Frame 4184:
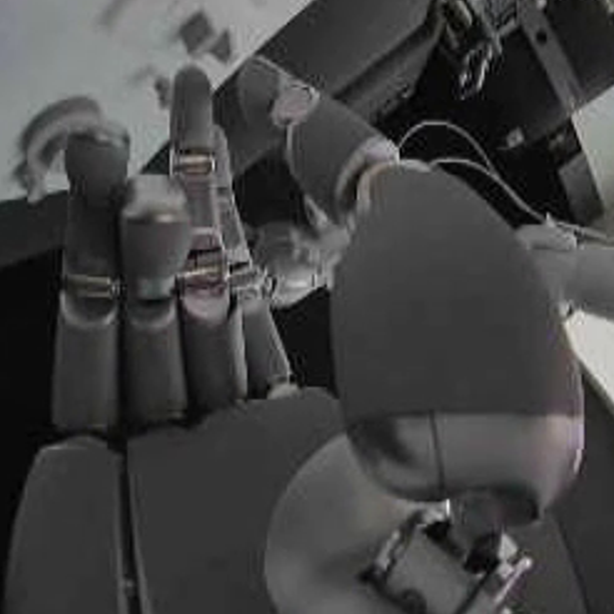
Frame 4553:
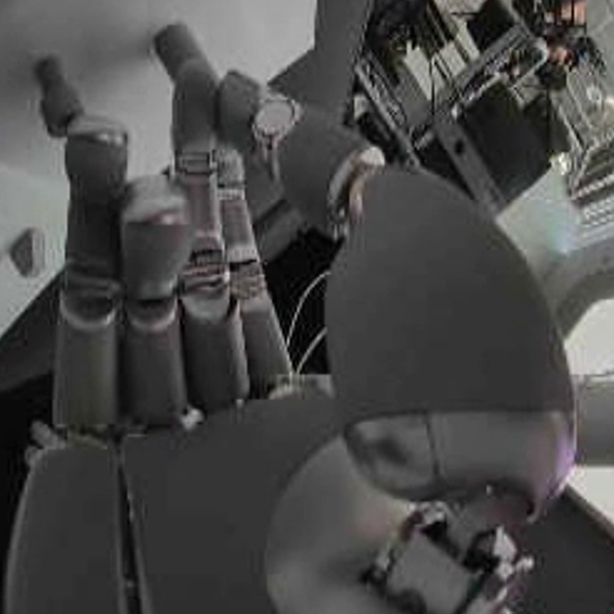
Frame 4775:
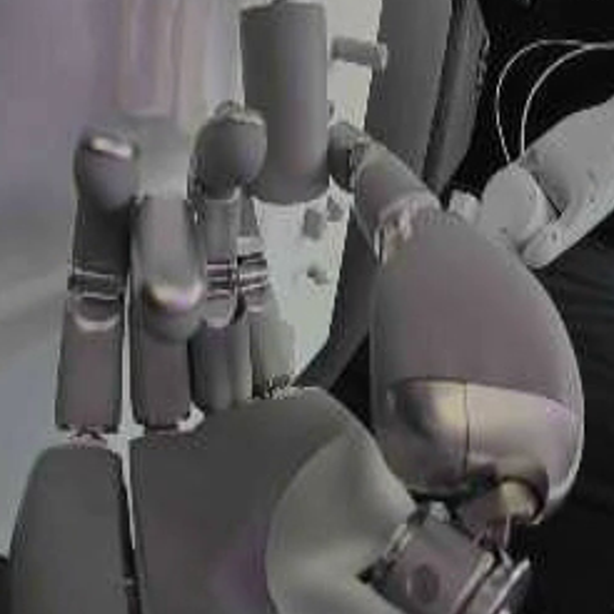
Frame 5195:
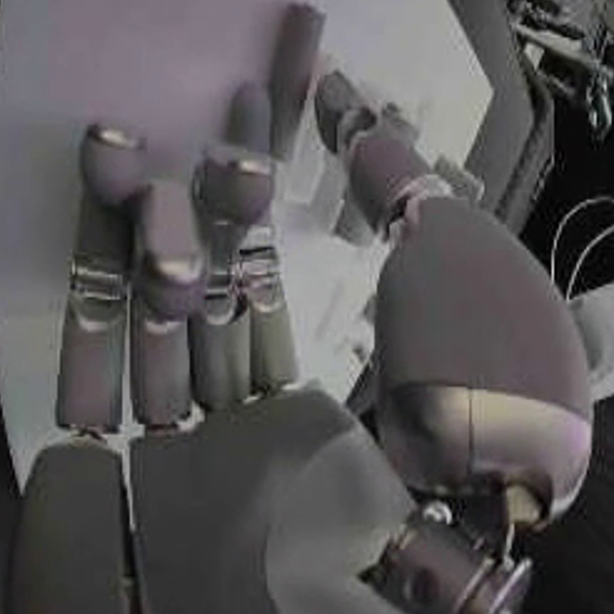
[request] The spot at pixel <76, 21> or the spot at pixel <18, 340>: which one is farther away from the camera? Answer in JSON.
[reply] {"value": "spot at pixel <18, 340>"}
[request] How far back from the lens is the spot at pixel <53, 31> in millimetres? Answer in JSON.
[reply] {"value_mm": 60}
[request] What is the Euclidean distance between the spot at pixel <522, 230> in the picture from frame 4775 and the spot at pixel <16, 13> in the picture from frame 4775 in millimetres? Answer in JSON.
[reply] {"value_mm": 474}
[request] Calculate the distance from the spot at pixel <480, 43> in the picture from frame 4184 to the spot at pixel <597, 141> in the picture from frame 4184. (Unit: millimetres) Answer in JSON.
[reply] {"value_mm": 3086}
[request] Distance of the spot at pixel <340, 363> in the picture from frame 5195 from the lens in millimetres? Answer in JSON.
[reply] {"value_mm": 363}
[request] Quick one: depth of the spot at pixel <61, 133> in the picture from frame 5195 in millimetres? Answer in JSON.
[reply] {"value_mm": 78}
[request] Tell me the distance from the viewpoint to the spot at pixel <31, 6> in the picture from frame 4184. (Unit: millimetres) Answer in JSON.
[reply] {"value_mm": 88}
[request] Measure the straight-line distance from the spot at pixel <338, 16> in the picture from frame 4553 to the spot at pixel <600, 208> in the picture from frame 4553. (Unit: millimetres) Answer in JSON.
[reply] {"value_mm": 4135}
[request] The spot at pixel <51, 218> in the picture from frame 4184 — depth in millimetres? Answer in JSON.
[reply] {"value_mm": 286}
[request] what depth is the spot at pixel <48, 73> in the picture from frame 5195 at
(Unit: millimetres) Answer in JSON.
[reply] {"value_mm": 66}
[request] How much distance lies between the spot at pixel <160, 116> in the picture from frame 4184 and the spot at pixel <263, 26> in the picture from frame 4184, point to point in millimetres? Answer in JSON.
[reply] {"value_mm": 116}
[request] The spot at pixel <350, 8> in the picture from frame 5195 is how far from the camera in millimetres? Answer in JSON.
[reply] {"value_mm": 118}
